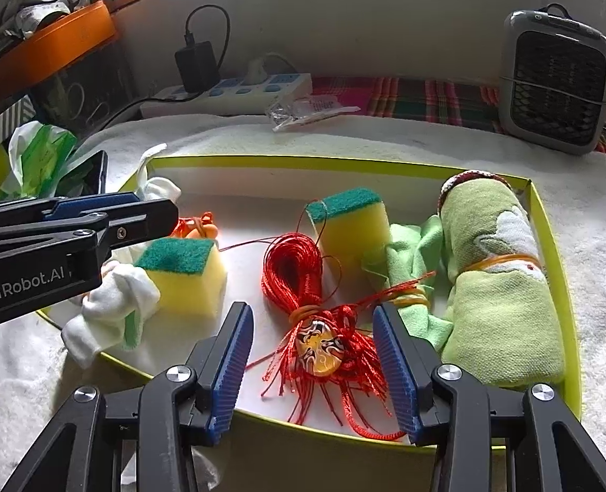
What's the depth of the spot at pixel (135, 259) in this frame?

Somewhere near 16.7 cm.

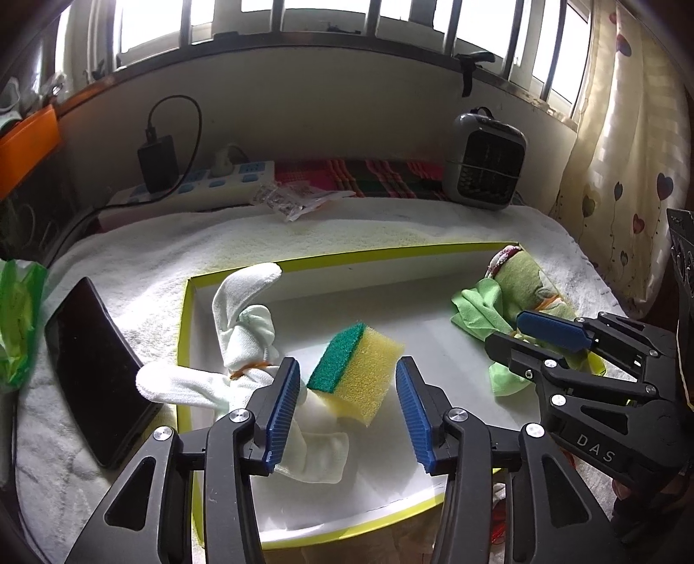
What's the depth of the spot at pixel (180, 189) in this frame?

Somewhere near 26.3 cm.

